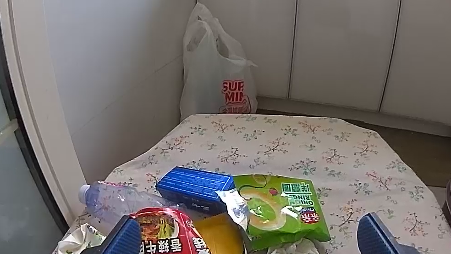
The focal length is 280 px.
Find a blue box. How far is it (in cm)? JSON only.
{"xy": [195, 185], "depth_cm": 40.5}
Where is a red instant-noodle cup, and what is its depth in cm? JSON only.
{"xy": [168, 253], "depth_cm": 27.1}
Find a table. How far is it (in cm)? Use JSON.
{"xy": [299, 151], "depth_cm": 56.7}
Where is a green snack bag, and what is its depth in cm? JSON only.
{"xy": [282, 210], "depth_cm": 35.7}
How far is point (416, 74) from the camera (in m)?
1.01
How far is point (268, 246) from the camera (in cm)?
31.7
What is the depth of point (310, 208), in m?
0.38
